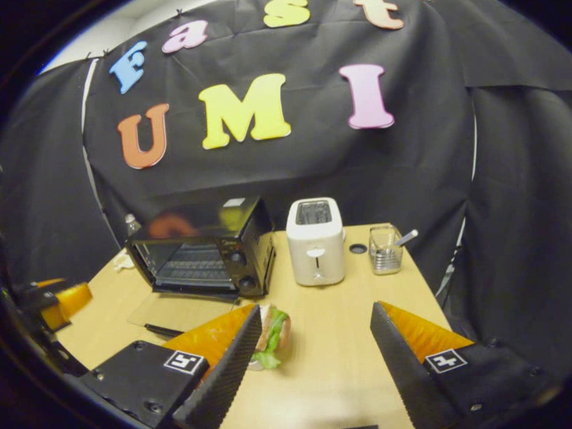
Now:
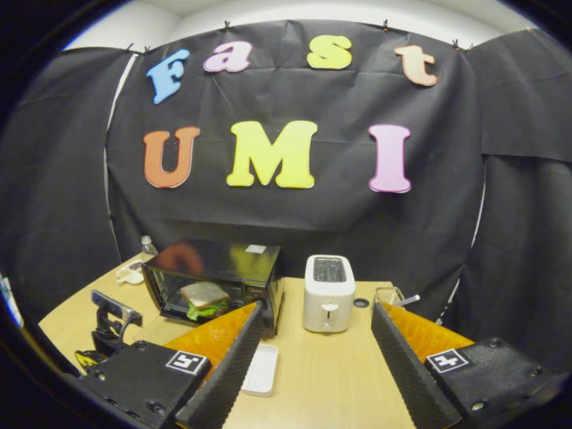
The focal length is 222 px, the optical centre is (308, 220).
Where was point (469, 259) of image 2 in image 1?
[472, 194]
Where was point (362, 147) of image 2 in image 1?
[334, 89]
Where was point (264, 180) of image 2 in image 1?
[240, 137]
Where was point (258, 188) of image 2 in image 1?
[235, 146]
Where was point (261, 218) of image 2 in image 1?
[242, 175]
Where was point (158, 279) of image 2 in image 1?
[142, 253]
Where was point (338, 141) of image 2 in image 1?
[308, 87]
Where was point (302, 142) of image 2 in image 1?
[271, 94]
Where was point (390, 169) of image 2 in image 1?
[368, 106]
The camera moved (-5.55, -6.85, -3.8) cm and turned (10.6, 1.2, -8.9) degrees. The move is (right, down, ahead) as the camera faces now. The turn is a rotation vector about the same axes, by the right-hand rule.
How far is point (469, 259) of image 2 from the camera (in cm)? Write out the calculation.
In image 1: (472, 194)
Lens distortion: too large to triangulate
Depth ≈ 80.5 cm
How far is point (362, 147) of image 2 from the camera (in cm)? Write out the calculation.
In image 1: (334, 89)
Lens distortion: too large to triangulate
Depth ≈ 79.2 cm
